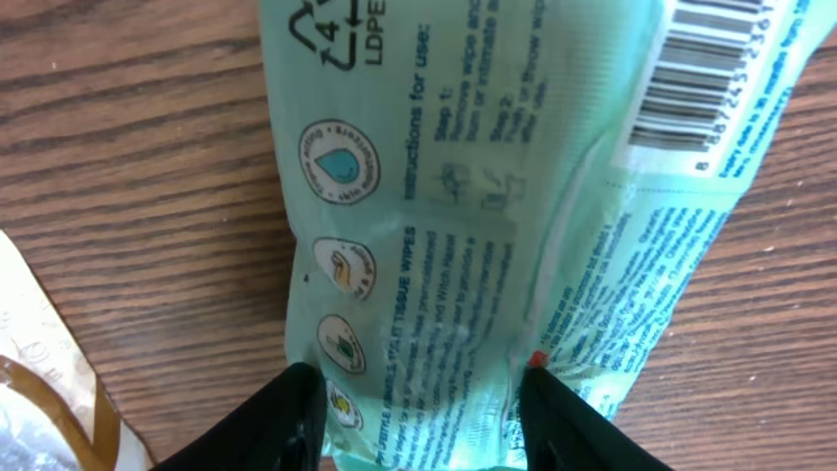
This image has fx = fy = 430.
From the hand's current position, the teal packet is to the right.
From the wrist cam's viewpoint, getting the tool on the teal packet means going up.
